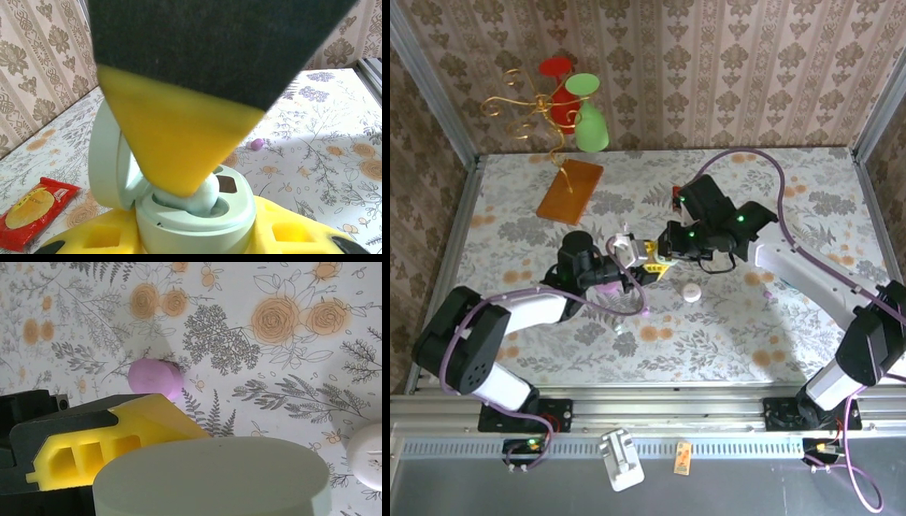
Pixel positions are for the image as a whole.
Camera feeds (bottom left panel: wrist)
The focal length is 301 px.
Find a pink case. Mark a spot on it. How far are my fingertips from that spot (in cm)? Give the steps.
Where the fingertips would meet: at (176, 513), depth ≈ 9.3 cm
Pink case: at (155, 377), depth ≈ 29.9 cm
Forward = object depth − fingertip depth = 29.9 − 9.3 = 20.6 cm
Right of the fingertips ≈ -1.8 cm
Down from the fingertips ≈ -5.7 cm
Distance = √(forward² + right² + down²) = √(20.6² + (-1.8)² + (-5.7)²) = 21.4 cm
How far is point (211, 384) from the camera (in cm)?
29.8
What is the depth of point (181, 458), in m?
0.086
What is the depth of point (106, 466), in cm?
8.7
